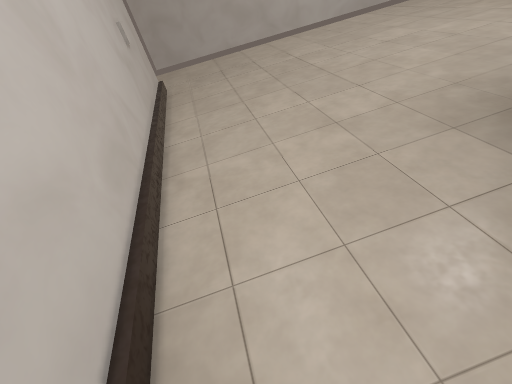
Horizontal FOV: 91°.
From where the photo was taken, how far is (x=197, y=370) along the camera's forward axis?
2.298ft

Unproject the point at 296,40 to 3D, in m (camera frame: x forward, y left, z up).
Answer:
(3.576, -0.573, 2.142)

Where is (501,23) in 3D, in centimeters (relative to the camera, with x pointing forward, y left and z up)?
(230.8, -224.0, 153.7)

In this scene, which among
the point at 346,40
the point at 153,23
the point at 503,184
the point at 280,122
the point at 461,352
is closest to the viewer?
the point at 461,352

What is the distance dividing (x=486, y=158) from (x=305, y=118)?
0.971 m

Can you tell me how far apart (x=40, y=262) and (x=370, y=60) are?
105.46 inches

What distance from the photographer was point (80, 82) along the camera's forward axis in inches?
39.72

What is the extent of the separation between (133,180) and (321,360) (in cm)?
105.4

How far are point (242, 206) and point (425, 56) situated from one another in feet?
6.887

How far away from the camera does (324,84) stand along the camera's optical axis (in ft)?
6.884

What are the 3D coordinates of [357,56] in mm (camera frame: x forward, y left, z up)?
(2467, -990, 1322)

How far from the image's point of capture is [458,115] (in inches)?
53.42

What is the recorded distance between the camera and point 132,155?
130.4 cm

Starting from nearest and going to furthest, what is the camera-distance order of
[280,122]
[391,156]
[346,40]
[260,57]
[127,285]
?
[127,285], [391,156], [280,122], [346,40], [260,57]

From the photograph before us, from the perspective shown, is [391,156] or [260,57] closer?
[391,156]

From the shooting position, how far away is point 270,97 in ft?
7.003

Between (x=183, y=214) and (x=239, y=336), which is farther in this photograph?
(x=183, y=214)

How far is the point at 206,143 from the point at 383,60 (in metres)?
1.752

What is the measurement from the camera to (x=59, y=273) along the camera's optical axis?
585 millimetres

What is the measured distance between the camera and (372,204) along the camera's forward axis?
40.03 inches

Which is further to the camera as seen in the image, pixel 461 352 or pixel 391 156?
pixel 391 156

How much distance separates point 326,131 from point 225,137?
674 millimetres

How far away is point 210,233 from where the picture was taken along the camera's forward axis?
1.085 m
